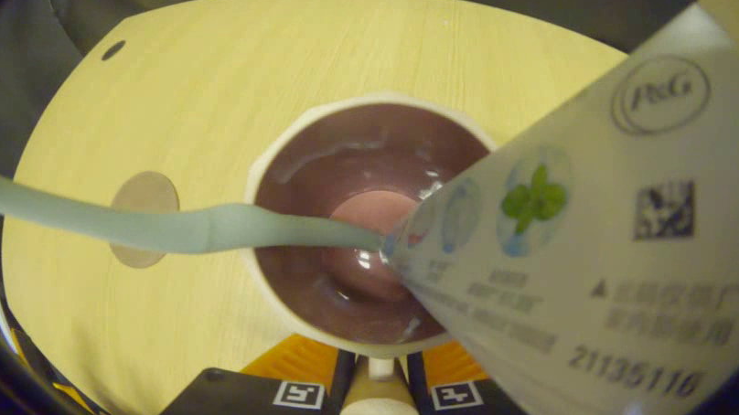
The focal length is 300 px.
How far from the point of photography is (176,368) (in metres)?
0.179

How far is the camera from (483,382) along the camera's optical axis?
72mm

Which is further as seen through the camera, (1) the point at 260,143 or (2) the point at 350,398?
(1) the point at 260,143

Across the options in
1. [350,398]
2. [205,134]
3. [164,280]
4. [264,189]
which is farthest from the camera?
[205,134]

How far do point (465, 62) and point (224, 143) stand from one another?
0.254 metres

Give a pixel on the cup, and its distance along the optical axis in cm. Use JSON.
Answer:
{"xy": [305, 127], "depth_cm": 9.7}

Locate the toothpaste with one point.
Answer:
(616, 250)

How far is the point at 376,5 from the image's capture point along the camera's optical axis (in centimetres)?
28.3

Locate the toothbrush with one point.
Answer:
(159, 228)

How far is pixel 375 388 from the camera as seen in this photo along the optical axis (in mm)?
74

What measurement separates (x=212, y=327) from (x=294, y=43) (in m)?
0.327

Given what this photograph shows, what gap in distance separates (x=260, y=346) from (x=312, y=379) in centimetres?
13.9

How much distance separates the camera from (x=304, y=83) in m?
0.251

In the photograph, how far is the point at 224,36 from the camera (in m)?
0.281

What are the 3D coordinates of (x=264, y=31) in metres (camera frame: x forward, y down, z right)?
(0.279, -0.239, -0.132)

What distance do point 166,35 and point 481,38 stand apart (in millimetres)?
464

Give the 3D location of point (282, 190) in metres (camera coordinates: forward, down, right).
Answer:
(0.104, -0.007, -0.032)

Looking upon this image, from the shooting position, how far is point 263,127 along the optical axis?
239mm

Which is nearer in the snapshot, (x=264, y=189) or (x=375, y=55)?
(x=264, y=189)

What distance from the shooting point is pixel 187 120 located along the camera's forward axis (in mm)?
245
